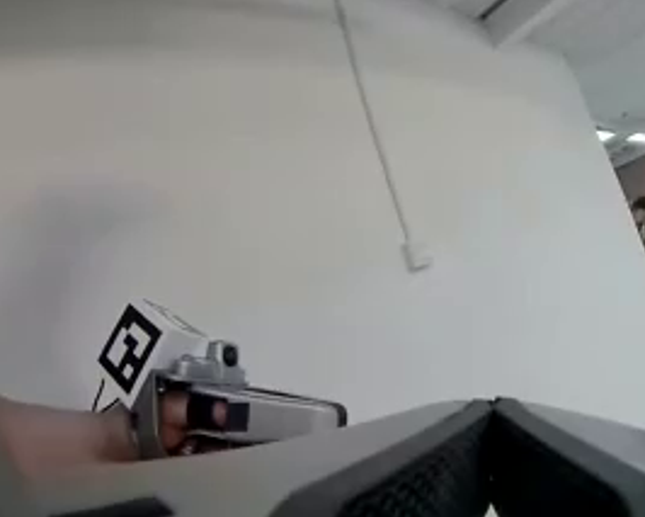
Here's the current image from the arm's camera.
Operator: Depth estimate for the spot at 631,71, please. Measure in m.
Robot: It's 2.424 m away.
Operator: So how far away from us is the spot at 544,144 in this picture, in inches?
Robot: Close to 66.9 in.
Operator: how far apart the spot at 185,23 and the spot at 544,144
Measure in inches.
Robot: That's roughly 69.3 in.
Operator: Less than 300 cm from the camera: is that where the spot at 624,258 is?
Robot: yes
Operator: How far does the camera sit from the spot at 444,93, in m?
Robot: Close to 1.486 m.
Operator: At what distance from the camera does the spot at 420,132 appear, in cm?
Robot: Around 136.8 cm.
